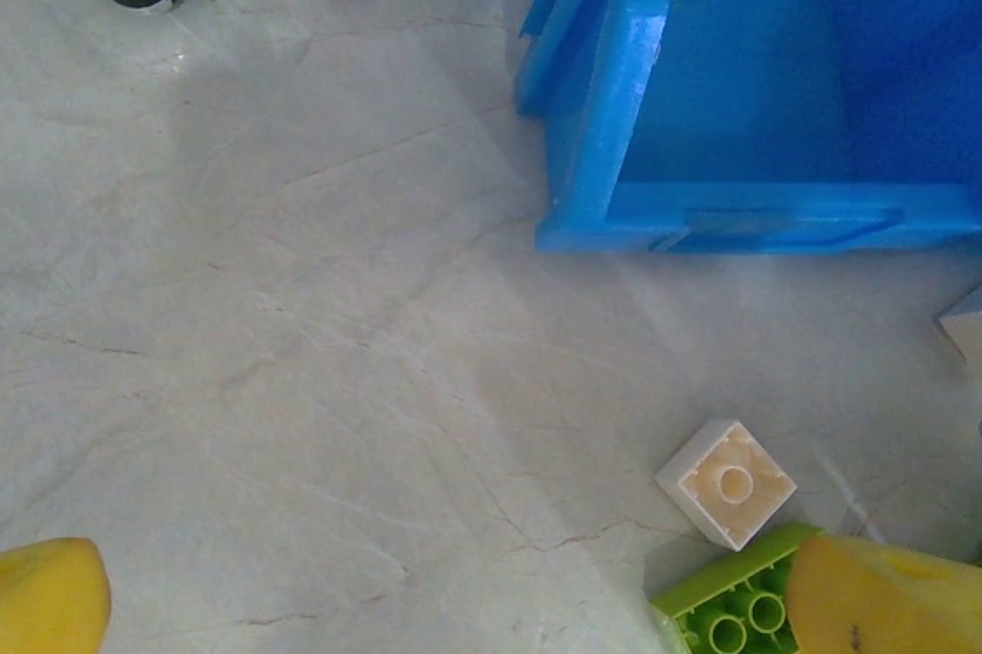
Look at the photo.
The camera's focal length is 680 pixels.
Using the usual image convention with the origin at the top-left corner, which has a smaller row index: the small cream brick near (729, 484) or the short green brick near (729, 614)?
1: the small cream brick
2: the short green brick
1
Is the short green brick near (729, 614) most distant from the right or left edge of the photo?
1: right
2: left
2
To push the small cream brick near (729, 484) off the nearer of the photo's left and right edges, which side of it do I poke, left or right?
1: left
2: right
1
